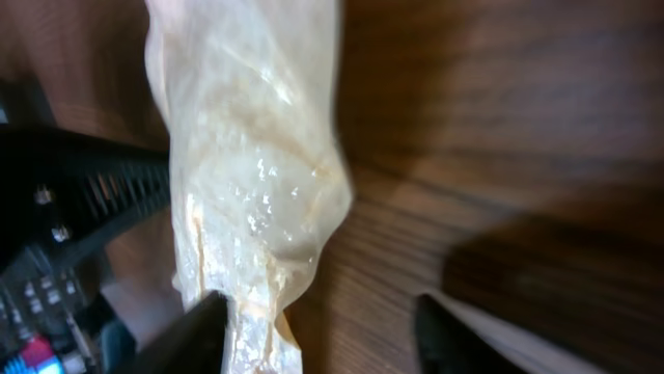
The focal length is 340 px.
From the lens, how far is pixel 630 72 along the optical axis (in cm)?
6.0

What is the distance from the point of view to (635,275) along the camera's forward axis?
69 millimetres

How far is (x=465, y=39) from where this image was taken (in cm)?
7.7

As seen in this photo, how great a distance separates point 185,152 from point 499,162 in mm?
112

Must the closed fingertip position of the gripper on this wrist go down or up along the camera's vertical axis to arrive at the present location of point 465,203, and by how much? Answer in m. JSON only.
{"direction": "up", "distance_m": 0.030}

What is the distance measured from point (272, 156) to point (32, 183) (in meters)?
0.122

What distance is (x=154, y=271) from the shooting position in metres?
0.332

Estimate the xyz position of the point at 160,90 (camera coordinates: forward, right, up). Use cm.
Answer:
(15.5, -7.8, 4.4)

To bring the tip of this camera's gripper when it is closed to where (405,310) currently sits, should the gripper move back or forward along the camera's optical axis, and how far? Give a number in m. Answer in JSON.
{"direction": "forward", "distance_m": 0.021}

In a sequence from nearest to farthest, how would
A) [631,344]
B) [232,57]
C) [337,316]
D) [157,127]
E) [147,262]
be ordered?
[631,344]
[232,57]
[337,316]
[157,127]
[147,262]

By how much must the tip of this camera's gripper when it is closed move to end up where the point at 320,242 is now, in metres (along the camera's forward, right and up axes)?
(0.027, -0.003, 0.014)

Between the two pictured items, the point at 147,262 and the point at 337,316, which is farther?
the point at 147,262

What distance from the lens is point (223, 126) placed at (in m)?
0.118

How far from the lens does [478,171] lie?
0.084 m

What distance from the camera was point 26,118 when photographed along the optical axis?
0.426m

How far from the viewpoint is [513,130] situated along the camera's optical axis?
76mm

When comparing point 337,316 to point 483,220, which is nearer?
point 483,220

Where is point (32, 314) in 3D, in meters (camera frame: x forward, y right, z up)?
(0.454, -0.404, -0.175)

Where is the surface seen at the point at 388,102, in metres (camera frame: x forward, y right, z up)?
(0.096, 0.017, 0.024)

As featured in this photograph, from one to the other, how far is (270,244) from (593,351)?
0.096m

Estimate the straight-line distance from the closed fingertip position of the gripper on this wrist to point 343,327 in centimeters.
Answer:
5.6

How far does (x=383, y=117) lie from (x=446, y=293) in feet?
0.185

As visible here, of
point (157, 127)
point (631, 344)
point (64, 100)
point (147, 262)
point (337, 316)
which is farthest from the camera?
point (64, 100)

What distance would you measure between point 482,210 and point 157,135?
207mm

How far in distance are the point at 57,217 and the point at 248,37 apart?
0.131 meters

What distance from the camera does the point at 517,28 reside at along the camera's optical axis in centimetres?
7.0
